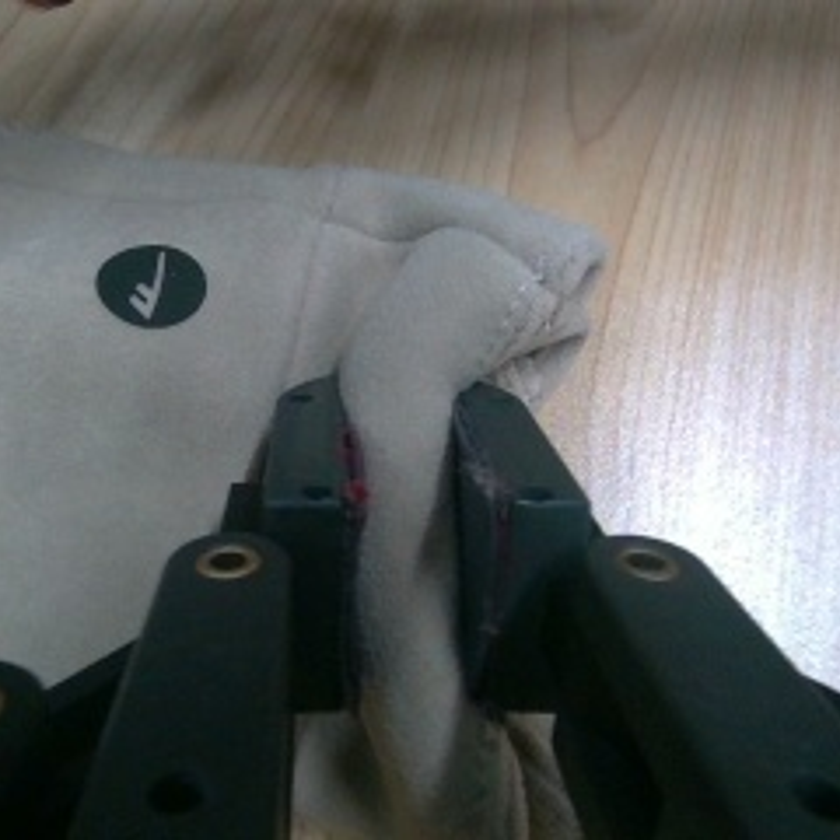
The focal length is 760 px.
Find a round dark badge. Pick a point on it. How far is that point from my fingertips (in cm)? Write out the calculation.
Where the fingertips would meet: pixel (386, 471), depth ≈ 11.4 cm
Round dark badge: pixel (148, 281), depth ≈ 11.1 cm
Ahead = object depth - fingertip depth = 11.1 - 11.4 = -0.3 cm
Right of the fingertips ≈ -3.5 cm
Down from the fingertips ≈ -2.8 cm
Distance = sqrt(ahead^2 + right^2 + down^2) = sqrt((-0.3)^2 + (-3.5)^2 + (-2.8)^2) = 4.5 cm
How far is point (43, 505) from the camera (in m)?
0.102
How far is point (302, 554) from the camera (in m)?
0.076
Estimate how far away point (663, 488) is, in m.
0.113
